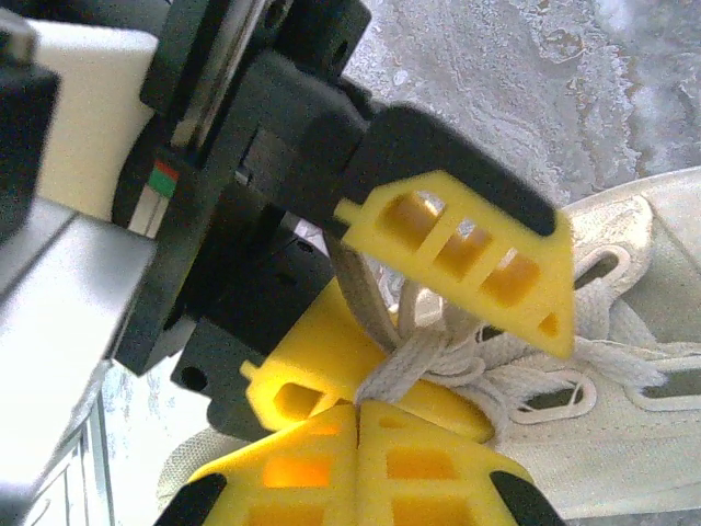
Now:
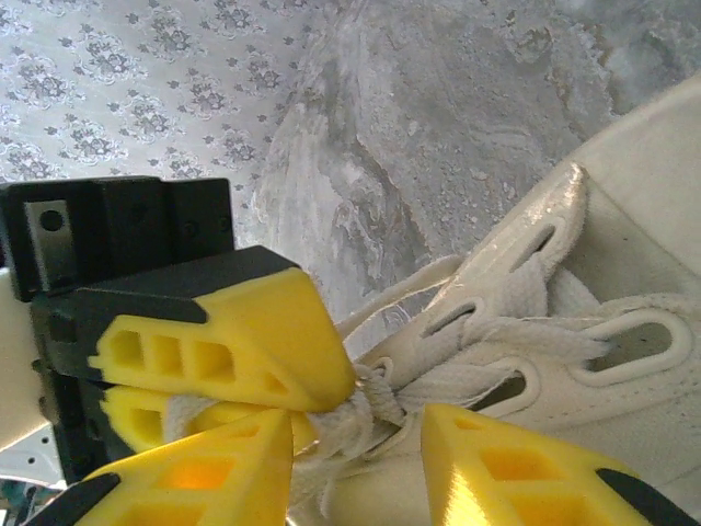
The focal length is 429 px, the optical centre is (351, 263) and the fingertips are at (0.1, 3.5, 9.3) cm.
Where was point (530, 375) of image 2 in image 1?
[589, 389]
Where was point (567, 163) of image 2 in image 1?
[628, 194]
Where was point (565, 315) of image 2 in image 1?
[626, 342]
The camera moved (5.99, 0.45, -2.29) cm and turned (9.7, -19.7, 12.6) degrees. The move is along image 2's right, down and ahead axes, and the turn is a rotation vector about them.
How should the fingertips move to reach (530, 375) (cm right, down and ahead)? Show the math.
In image 1: (589, 389)
Lens distortion: small
With the camera's turn undone = (589, 389) rotated by (-9.7, 19.7, -12.6) degrees = (916, 433)
Parallax in x = 916 - 530 = 386 px
Pixels from centre = 916 - 351 = 565 px
Depth = (focal length × move right - pixels from centre × move ahead) / parallax = (429 × 5.99 - 565 × (-2.29)) / 386 = (2569.71 - (-1293.85)) / 386 = 3863.56 / 386 = 10.0 cm
Right of the camera = (x - centre x) × depth / focal length = (530 - 351) × 10.0 / 429 = 4.2 cm
Down from the camera = (y - centre y) × depth / focal length = (375 - 263) × 10.0 / 429 = 2.6 cm
Offset = (right, down, depth) - fingertips = (4.2, 2.6, 10.0) - (0.1, 3.5, 9.3) = (4.1, -0.9, 0.7) cm
Would closing now pinch that exact spot? maybe
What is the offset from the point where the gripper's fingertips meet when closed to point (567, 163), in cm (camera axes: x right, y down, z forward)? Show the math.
In image 1: (628, 194)
Lens distortion: small
With the camera's turn undone = (628, 194) rotated by (-9.7, 19.7, -12.6) degrees = (869, 159)
Parallax in x = 869 - 567 = 302 px
Pixels from centre = 869 - 351 = 518 px
Depth = (focal length × move right - pixels from centre × move ahead) / parallax = (429 × 5.99 - 518 × (-2.29)) / 302 = (2569.71 - (-1186.22)) / 302 = 3755.93 / 302 = 12.4 cm
Right of the camera = (x - centre x) × depth / focal length = (567 - 351) × 12.4 / 429 = 6.2 cm
Down from the camera = (y - centre y) × depth / focal length = (163 - 263) × 12.4 / 429 = -2.9 cm
Offset = (right, down, depth) - fingertips = (6.2, -2.9, 12.4) - (0.1, 3.5, 9.3) = (6.1, -6.4, 3.1) cm
Would closing now pinch that exact spot? no
